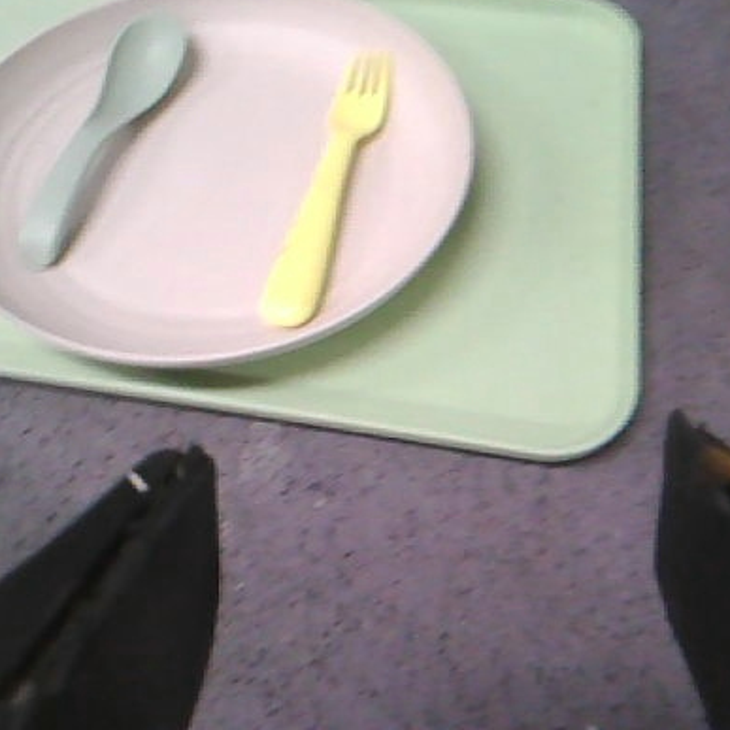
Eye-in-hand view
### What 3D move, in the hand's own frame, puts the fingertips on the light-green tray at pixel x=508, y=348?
right: 3.3 cm, down: 9.0 cm, forward: 23.0 cm

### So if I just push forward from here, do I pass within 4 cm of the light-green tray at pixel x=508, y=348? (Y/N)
N

